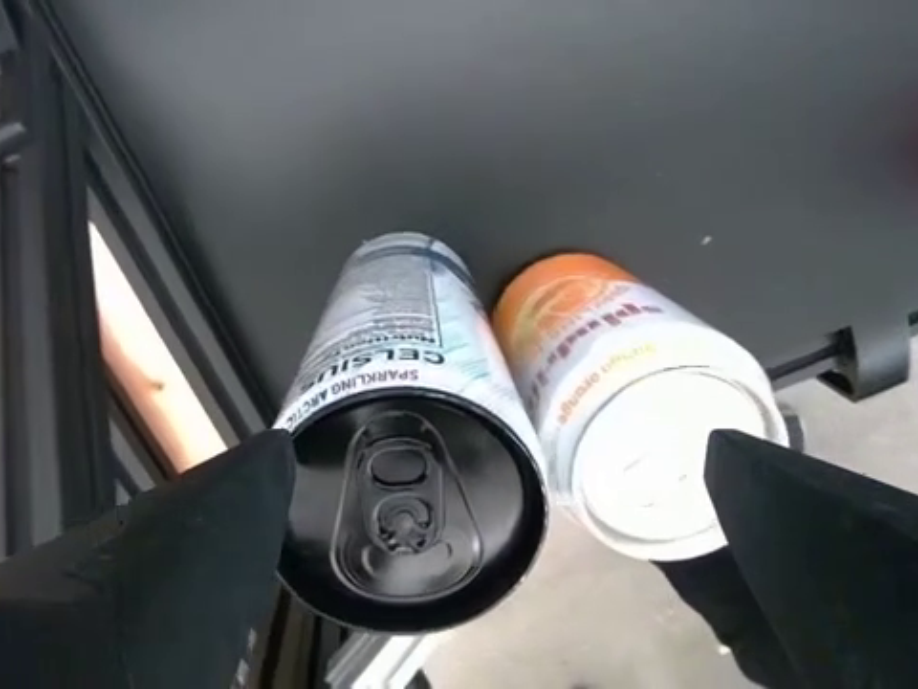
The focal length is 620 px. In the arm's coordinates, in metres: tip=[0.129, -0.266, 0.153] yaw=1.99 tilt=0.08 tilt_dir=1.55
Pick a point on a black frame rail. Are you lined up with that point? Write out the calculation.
Black frame rail: at (33, 288)
Where the gripper would land: (482, 410)
Gap right in the picture ≈ -0.115 m
Gap up in the picture ≈ 0.012 m
Picture right, in the arm's axes = (cos(yaw), sin(yaw)) = (cos(1.99), sin(1.99)) = (-0.407, 0.913)
Picture up, in the arm's axes = (-sin(yaw), cos(yaw)) = (-0.913, -0.407)
Move = gap right · picture right + gap up · picture up = -0.115 · (-0.407, 0.913) + 0.012 · (-0.913, -0.407) = (0.036, -0.110) m
New position = tip + move = (0.129, -0.266) + (0.036, -0.110) = (0.165, -0.376) m
Length of the move = √(0.036² + (-0.110)²) = 0.116 m
Lined up (within 0.02 m)? 0.116 ≥ 0.02, so no
